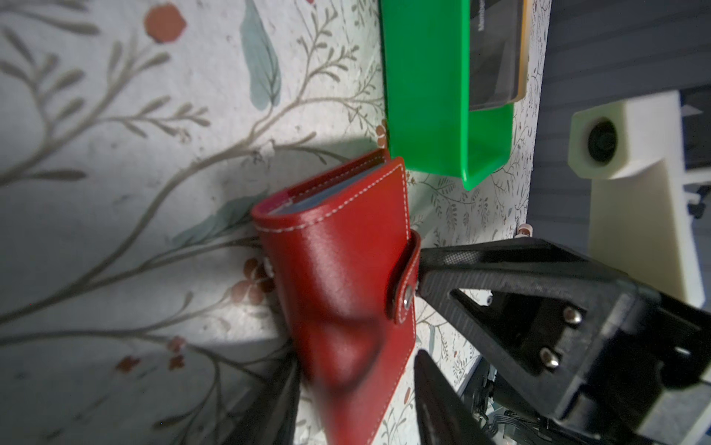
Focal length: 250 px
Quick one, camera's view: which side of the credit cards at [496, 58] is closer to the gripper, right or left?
left
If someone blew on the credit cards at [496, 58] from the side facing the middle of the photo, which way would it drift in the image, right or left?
right
